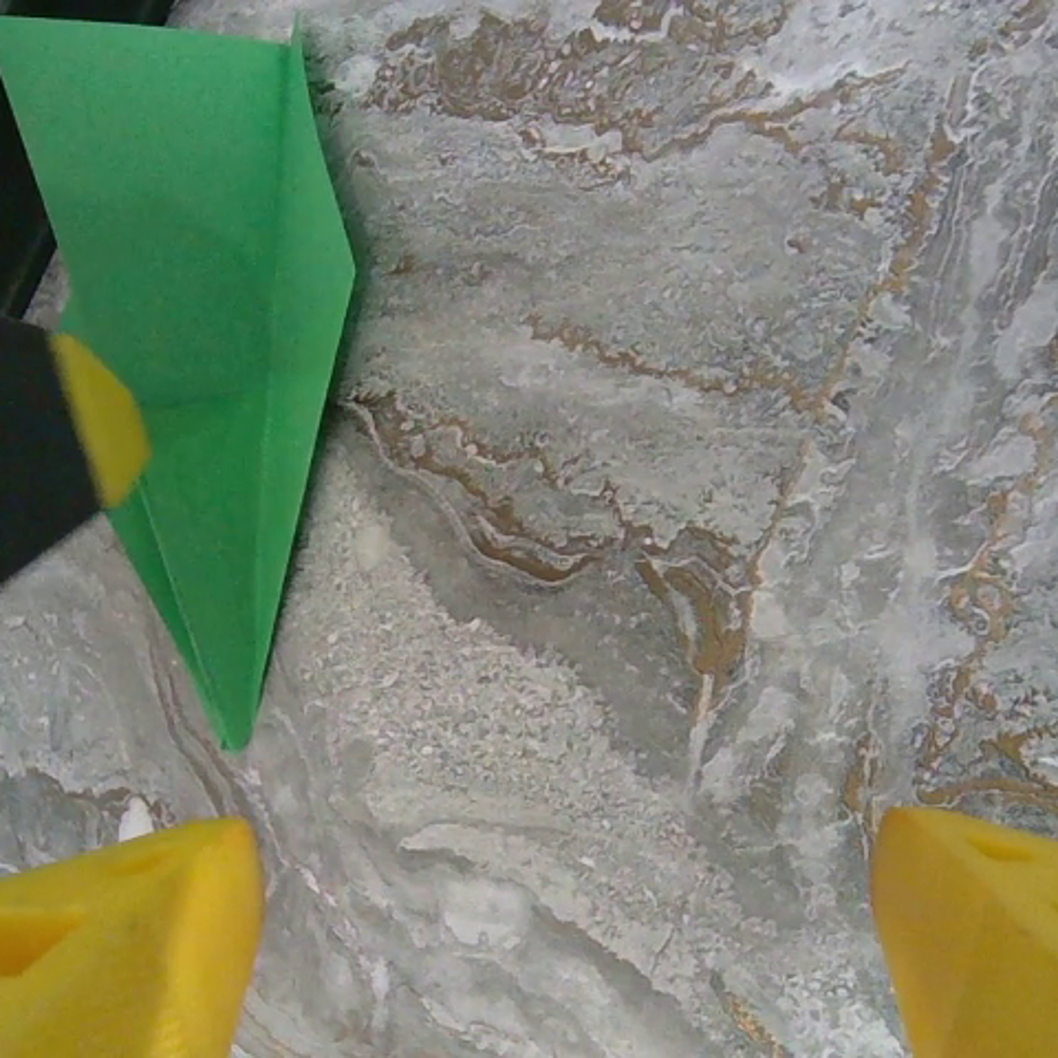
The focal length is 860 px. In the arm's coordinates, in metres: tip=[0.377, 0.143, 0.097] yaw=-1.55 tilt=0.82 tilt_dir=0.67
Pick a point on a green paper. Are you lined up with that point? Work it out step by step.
Green paper: at (170, 142)
Where the gripper would land if it went straight down: (799, 782)
Error right in the image ≈ -0.145 m
Error up in the image ≈ 0.164 m
Image right, in the arm's axes = (cos(yaw), sin(yaw)) = (cos(-1.55), sin(-1.55)) = (0.021, -1.000)
Image up, in the arm's axes = (-sin(yaw), cos(yaw)) = (1.000, 0.021)
Move = error right * image right + error up * image up = -0.145 * (0.021, -1.000) + 0.164 * (1.000, 0.021) = (0.161, 0.148) m
New position = tip + move = (0.377, 0.143) + (0.161, 0.148) = (0.538, 0.291) m
Length of the move = sqrt(0.161^2 + 0.148^2) = 0.219 m
Lined up (within 0.02 m)? 0.219 >= 0.02, so no
